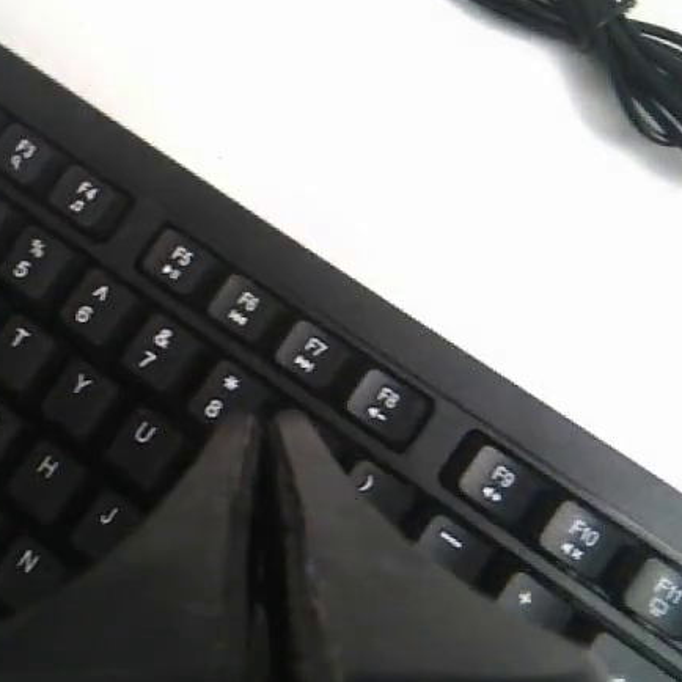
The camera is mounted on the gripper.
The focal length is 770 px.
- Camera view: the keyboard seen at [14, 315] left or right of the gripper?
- left
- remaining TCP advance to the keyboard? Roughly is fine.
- roughly 0.07 metres
